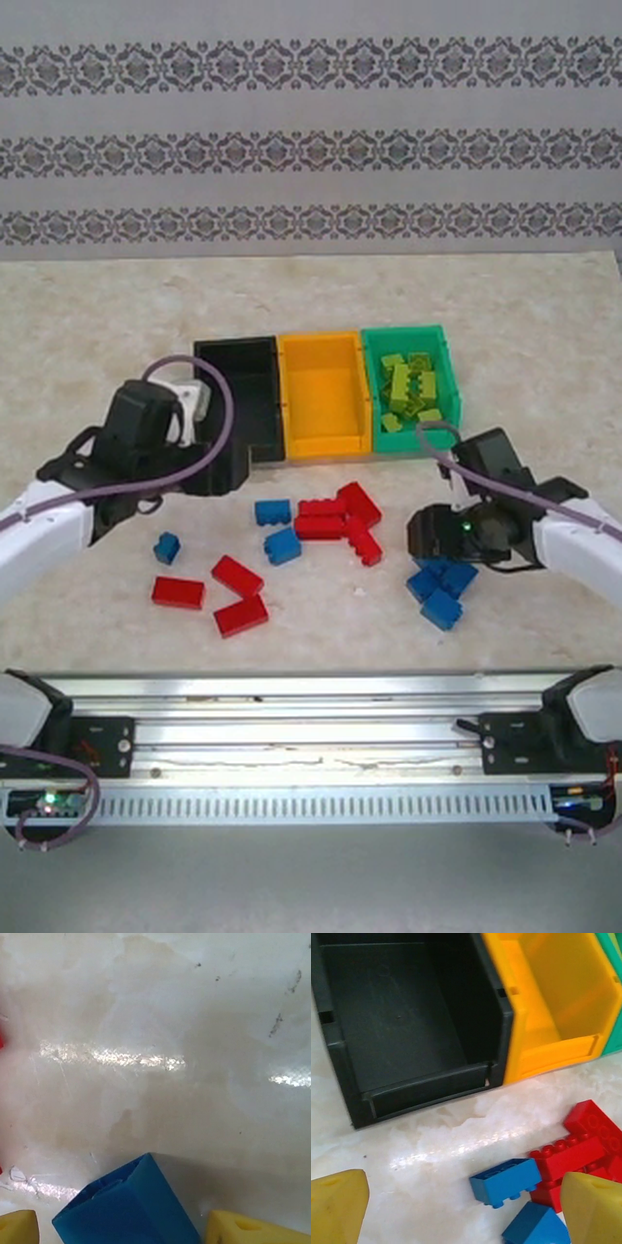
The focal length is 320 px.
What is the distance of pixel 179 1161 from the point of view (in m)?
0.122

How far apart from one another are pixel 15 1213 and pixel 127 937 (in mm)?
100

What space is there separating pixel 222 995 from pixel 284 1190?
7.2cm

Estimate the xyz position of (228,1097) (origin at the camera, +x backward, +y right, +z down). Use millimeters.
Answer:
(-117, 26, 3)

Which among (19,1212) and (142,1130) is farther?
(142,1130)

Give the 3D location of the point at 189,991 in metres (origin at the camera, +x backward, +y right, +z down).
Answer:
(-0.116, 0.012, -0.034)

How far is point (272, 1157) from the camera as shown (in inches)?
4.57

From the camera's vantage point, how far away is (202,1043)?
0.117 m

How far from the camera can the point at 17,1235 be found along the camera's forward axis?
7.1cm

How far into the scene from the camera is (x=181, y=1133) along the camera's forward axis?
12.1cm

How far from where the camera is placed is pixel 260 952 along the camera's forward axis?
111mm

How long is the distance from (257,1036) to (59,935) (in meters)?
0.083

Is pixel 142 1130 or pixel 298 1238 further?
pixel 142 1130

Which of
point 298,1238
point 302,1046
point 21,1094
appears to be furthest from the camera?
point 21,1094

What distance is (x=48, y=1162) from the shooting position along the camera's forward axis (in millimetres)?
132

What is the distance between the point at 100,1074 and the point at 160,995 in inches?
1.46

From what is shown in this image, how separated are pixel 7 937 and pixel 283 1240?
142mm

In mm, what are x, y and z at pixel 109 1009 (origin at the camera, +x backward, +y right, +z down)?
(-122, -18, -30)

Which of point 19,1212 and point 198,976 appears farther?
point 198,976

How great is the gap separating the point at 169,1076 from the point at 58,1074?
0.149ft

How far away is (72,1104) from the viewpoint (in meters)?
0.128

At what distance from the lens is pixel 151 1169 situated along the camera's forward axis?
11.6cm

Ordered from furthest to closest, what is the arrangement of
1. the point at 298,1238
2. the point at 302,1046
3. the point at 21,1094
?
the point at 21,1094 → the point at 302,1046 → the point at 298,1238
